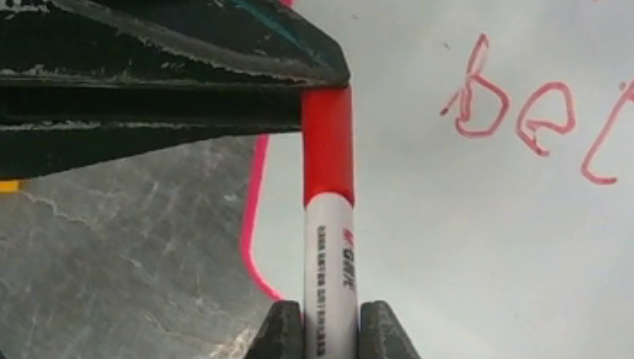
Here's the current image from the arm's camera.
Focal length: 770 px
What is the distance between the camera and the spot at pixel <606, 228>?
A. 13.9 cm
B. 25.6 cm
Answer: B
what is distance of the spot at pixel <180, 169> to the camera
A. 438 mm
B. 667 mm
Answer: A
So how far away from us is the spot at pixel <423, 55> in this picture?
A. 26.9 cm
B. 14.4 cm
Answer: A
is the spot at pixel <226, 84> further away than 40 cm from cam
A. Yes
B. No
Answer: B
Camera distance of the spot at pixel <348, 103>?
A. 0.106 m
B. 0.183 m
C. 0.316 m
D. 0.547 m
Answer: B
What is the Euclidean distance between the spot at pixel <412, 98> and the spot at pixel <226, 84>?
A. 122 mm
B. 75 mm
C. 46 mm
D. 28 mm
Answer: A
